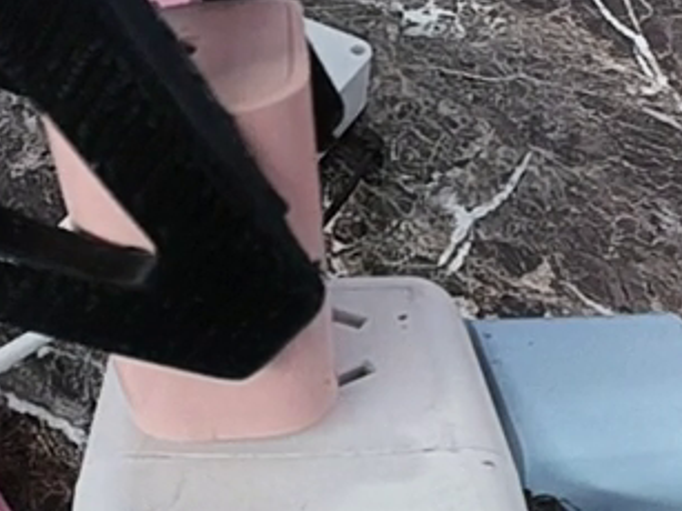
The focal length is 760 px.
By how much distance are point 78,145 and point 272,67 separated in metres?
0.02

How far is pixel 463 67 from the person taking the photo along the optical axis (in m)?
0.35

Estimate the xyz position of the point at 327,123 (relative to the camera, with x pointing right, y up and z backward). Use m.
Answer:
(-0.002, 0.021, -0.117)

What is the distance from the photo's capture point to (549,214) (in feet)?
1.03

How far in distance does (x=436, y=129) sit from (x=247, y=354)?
0.911 feet

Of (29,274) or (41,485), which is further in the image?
(41,485)

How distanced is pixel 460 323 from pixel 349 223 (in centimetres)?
20.4

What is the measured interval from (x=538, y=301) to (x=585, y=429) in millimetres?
196

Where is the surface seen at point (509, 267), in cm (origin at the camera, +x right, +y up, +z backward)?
(6.8, -0.6, -30.4)

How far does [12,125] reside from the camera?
349 mm

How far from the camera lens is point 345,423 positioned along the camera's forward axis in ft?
0.31

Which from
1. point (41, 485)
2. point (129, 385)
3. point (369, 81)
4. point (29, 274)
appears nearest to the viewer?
point (29, 274)

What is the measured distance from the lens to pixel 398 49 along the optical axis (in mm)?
362

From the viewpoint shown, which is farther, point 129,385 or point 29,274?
point 129,385

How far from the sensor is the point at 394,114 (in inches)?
13.48

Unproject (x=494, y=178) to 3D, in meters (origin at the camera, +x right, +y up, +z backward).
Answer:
(0.066, 0.032, -0.324)

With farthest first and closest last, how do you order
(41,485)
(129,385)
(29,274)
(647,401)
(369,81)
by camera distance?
(369,81) → (41,485) → (647,401) → (129,385) → (29,274)

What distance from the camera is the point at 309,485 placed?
0.09m

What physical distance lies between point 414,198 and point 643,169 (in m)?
0.11

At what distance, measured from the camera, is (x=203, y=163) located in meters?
0.06

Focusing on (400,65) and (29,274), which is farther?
(400,65)

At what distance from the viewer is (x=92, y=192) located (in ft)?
0.22

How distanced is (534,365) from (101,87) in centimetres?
8.6
